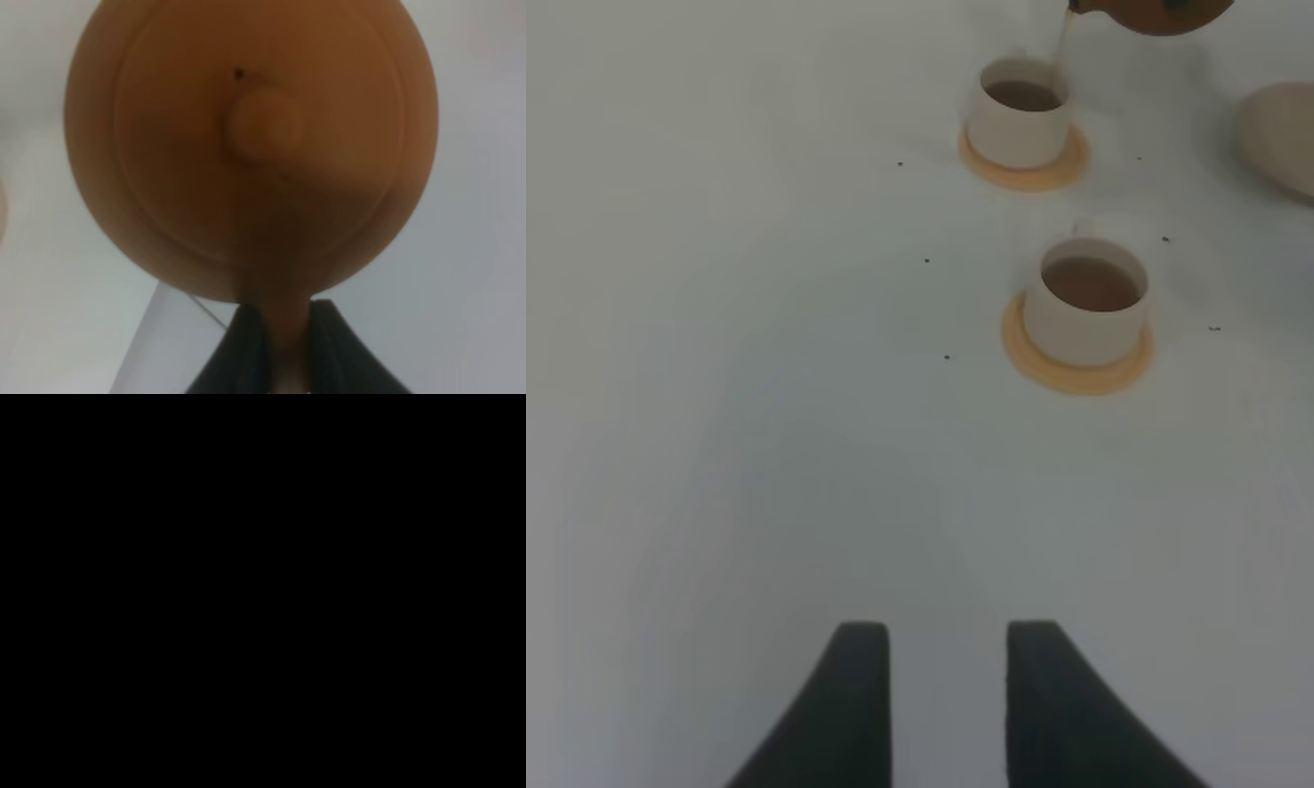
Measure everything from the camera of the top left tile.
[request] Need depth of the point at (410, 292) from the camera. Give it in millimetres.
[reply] It's 319 mm away.
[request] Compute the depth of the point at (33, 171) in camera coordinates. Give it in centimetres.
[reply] I'd say 24.4 cm.
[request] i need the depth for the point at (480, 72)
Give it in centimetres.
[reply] The camera is 28.6 cm from the point at (480, 72).
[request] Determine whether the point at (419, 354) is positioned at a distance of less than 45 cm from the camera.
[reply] yes
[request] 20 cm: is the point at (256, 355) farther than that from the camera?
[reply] no
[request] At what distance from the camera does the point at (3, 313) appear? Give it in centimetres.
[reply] Close to 29.1 cm.
